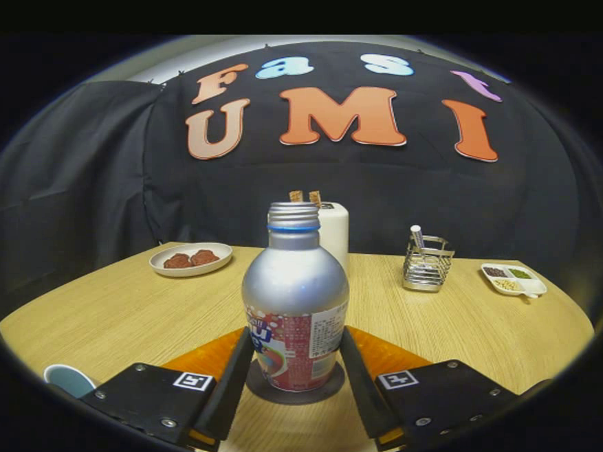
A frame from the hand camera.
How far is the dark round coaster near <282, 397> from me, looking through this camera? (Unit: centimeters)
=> Approx. 14.6 cm.
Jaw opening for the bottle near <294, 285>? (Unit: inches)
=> Approx. 2.3 in.
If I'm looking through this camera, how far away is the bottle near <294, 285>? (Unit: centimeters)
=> Approx. 10.8 cm.
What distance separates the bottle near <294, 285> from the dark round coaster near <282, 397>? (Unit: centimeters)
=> Approx. 13.1 cm.
